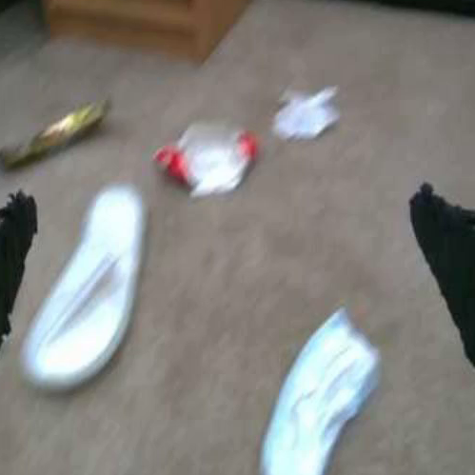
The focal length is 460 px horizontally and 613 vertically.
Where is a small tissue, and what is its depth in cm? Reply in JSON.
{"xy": [304, 115], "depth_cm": 79.7}
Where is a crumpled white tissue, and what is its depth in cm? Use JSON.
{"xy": [320, 400], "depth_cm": 43.0}
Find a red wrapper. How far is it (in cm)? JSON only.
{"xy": [207, 158], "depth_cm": 69.8}
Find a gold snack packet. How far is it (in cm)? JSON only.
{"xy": [54, 133], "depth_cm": 77.4}
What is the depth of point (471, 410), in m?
0.440
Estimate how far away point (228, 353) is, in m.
0.496
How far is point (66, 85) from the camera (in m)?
0.937
